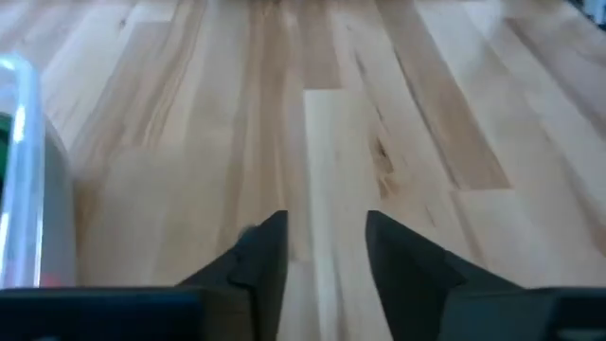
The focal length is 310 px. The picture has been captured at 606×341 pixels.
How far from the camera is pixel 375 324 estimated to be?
15.1cm

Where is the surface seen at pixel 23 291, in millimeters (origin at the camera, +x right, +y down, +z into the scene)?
(-31, 13, 34)

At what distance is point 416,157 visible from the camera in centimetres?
21.5

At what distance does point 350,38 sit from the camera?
1.001 feet

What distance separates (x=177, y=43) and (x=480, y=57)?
11.49 inches

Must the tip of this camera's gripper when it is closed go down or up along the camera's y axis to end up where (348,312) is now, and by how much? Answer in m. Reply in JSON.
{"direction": "down", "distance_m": 0.051}

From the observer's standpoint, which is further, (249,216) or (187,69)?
(187,69)

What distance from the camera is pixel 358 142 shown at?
222mm

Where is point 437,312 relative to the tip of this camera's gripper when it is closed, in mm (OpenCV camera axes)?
(17, 9, -48)

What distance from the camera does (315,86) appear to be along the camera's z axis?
0.259m

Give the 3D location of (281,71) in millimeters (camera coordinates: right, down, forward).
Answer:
(-21, -90, 271)

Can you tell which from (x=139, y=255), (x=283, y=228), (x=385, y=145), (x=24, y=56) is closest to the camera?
(x=283, y=228)

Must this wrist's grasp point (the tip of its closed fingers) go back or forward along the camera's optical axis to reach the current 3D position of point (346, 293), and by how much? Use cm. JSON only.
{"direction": "forward", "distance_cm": 5.0}

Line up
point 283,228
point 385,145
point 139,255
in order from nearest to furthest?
1. point 283,228
2. point 139,255
3. point 385,145

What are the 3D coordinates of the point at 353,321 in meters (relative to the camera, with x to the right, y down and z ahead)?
(0.024, 0.073, 0.151)

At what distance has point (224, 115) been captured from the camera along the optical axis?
23.6cm

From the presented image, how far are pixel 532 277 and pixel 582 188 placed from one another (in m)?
0.085

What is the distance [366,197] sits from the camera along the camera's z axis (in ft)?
0.639

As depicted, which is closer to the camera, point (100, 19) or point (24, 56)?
point (24, 56)

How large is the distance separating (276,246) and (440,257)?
0.039 metres

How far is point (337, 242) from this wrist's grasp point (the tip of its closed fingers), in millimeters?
70

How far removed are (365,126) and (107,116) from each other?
0.647 ft

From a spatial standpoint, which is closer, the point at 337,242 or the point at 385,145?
the point at 337,242

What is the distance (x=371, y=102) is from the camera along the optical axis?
0.249 metres

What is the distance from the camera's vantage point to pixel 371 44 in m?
0.300

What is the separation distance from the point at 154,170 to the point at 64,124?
0.291ft
